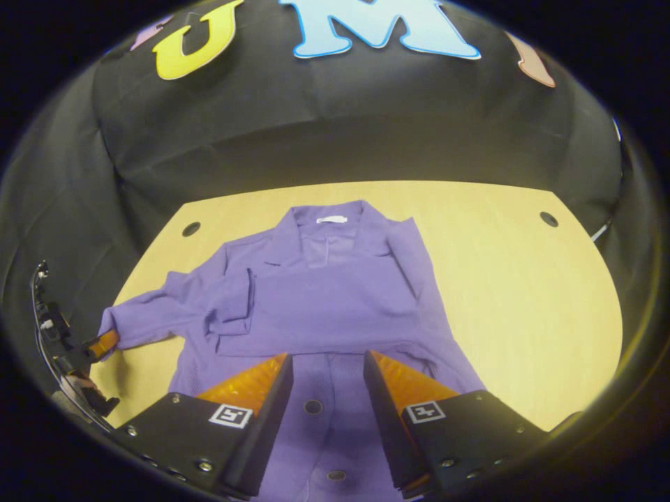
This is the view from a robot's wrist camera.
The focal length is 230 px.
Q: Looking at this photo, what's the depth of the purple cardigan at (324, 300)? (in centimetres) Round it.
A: I'd estimate 26 cm.
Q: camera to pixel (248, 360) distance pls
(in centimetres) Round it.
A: 22 cm, roughly.
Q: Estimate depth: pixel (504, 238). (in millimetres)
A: Roughly 330 mm from the viewpoint.
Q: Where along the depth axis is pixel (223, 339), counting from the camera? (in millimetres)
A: It's 245 mm away.
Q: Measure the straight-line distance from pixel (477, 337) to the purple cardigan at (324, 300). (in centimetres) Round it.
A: Around 20 cm.
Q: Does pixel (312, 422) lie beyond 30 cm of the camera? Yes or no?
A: No
